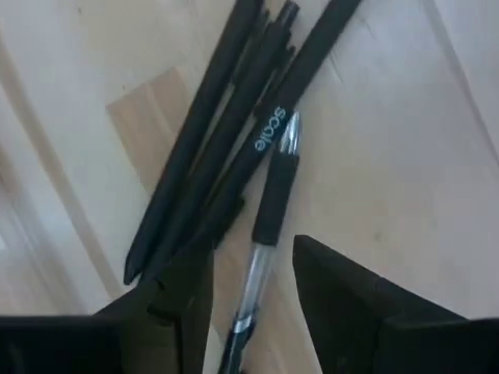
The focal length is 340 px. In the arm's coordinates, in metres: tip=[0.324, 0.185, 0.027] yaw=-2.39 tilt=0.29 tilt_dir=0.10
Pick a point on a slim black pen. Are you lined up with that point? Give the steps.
Slim black pen: pixel (285, 160)
Where the gripper would land: (266, 220)
Error right in the image ≈ 0.006 m
Error up in the image ≈ 0.025 m
Image right, in the arm's axes = (cos(yaw), sin(yaw)) = (cos(-2.39), sin(-2.39)) = (-0.731, -0.683)
Image up, in the arm's axes = (-sin(yaw), cos(yaw)) = (0.683, -0.731)
Move = error right × image right + error up × image up = 0.006 × (-0.731, -0.683) + 0.025 × (0.683, -0.731) = (0.013, -0.022) m
Goal = tip + move = (0.324, 0.185) + (0.013, -0.022) = (0.337, 0.163) m
Length of the move = √(0.013² + (-0.022)²) = 0.026 m
Lined up (within 0.02 m)? 0.026 ≥ 0.02, so no
